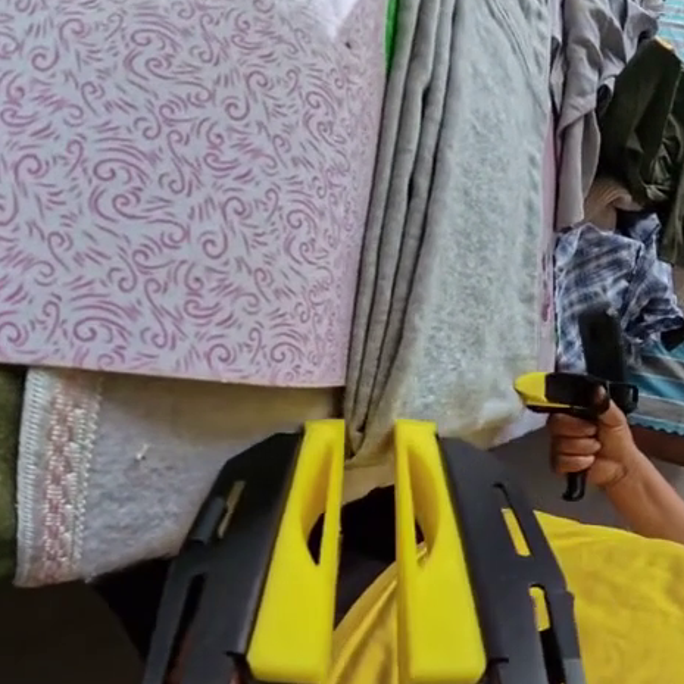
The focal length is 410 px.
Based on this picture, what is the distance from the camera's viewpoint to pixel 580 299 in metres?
0.92

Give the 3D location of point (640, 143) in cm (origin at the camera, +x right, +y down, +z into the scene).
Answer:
(61.8, -45.8, 71.3)

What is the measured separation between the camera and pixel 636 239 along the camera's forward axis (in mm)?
929

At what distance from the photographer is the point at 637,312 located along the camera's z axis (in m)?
0.96

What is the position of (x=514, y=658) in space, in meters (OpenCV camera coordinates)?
(0.030, 0.052, 0.052)

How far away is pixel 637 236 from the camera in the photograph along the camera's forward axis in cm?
92.4

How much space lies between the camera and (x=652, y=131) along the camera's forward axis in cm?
68.3

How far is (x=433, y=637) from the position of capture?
0.06 metres

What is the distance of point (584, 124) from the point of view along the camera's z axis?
662 millimetres

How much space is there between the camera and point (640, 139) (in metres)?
0.70

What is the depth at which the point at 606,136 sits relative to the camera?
2.311 ft
